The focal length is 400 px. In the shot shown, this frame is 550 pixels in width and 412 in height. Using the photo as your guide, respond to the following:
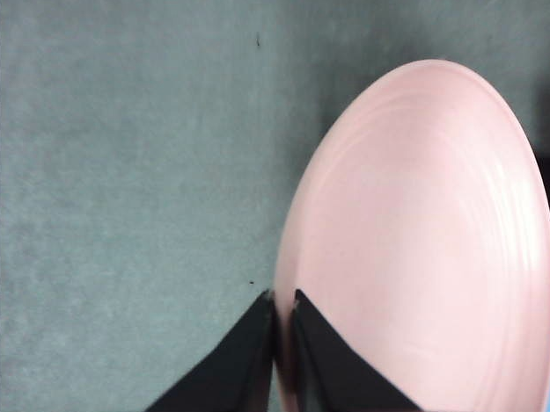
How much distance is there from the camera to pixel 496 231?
230 millimetres

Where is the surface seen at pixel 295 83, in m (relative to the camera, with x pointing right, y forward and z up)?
(0.021, 0.419, 0.128)

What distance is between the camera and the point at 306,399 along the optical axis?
0.095 meters

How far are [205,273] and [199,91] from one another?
19.1 centimetres

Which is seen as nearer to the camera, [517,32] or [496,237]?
[496,237]

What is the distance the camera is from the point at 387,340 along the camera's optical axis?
173mm

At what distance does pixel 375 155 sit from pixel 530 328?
0.147m

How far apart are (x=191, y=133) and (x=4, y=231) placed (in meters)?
0.219

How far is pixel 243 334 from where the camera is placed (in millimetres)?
95

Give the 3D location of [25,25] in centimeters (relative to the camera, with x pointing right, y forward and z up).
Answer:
(-28.2, 45.9, 20.4)

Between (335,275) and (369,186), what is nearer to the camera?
(335,275)

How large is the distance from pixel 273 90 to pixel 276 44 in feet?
0.171

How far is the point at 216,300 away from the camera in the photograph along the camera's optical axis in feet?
1.283

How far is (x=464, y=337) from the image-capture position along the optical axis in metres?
0.209

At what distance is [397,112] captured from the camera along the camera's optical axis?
7.30 inches

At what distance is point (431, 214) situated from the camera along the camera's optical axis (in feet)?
0.666

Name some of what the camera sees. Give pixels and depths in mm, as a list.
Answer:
- round pink plastic plate [427, 251]: 199 mm

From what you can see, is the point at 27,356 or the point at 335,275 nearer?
the point at 335,275
